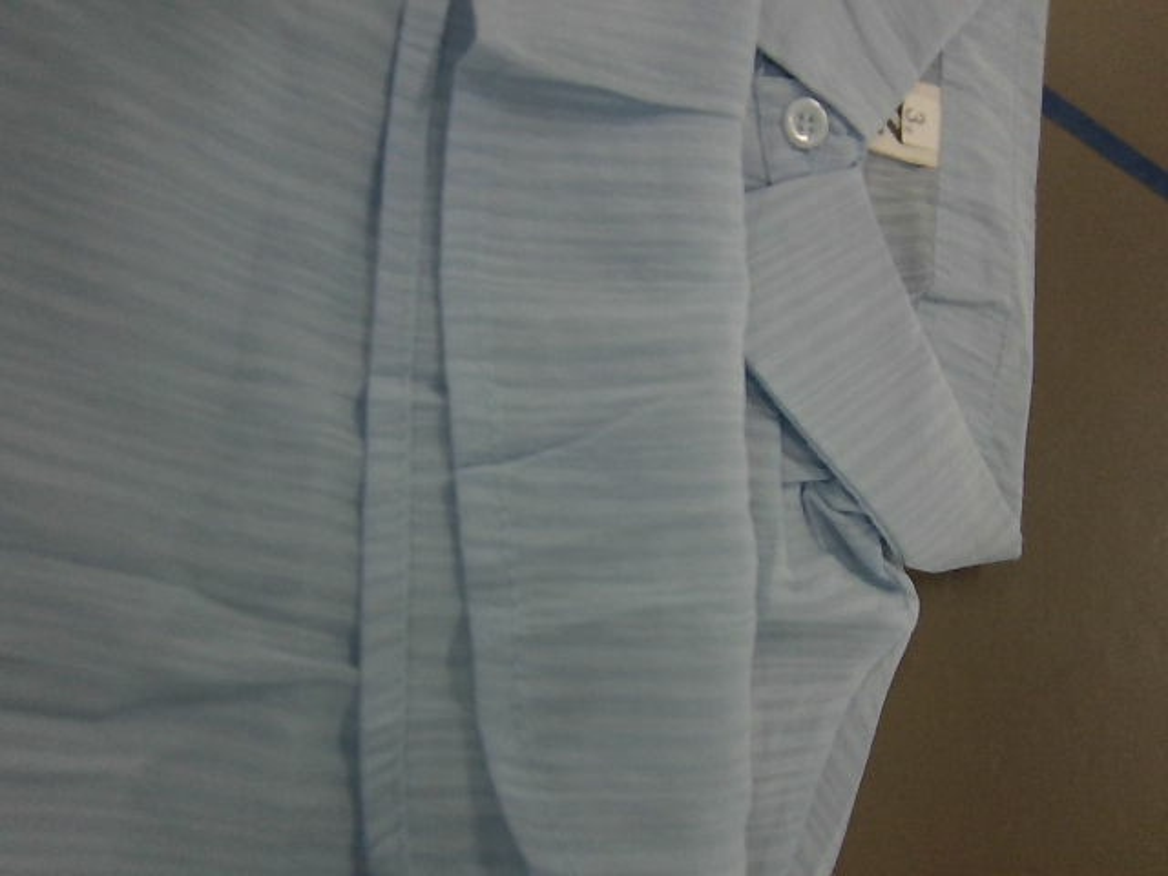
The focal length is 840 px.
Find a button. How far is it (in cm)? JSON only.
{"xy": [805, 123], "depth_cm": 20.7}
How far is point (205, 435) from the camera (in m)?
0.144
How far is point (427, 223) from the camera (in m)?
0.163
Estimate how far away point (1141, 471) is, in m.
0.254
